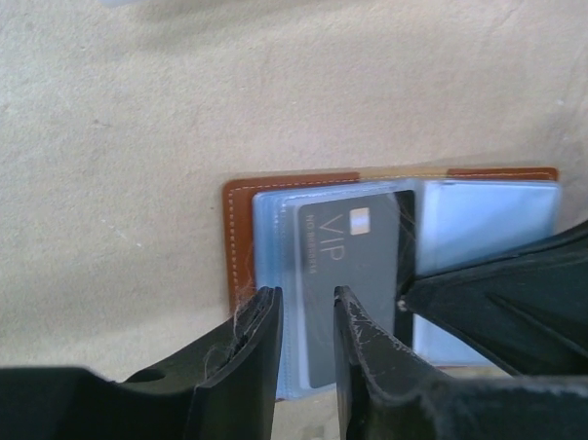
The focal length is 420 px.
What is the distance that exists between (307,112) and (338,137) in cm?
1.7

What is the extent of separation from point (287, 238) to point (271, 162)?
31 millimetres

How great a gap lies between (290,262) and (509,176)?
0.121m

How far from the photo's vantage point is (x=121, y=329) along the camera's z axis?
0.168 metres

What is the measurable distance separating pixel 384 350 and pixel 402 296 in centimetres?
10.9

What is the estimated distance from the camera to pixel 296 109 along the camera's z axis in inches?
6.52

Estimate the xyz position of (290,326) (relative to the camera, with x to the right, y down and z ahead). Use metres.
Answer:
(-0.001, 0.045, 0.175)

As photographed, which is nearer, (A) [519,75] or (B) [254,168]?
(B) [254,168]

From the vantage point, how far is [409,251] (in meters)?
0.185

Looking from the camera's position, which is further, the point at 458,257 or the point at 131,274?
the point at 458,257

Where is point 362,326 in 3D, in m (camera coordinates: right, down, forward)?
(0.017, 0.026, 0.100)

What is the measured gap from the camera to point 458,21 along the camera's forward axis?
176 millimetres

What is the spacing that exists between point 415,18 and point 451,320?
0.130 metres

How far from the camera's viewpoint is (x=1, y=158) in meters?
0.142

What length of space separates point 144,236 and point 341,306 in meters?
0.083

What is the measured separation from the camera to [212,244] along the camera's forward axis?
0.556 feet

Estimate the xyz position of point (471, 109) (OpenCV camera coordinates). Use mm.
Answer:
(83, -51, 188)

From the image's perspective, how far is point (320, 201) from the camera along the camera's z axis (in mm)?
167

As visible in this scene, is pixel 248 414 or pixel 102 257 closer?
pixel 248 414

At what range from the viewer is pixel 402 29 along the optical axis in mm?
170

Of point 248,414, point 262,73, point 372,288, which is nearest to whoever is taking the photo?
point 248,414

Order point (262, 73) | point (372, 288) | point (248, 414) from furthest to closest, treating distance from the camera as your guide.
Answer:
point (372, 288), point (262, 73), point (248, 414)

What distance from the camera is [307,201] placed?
16.5cm
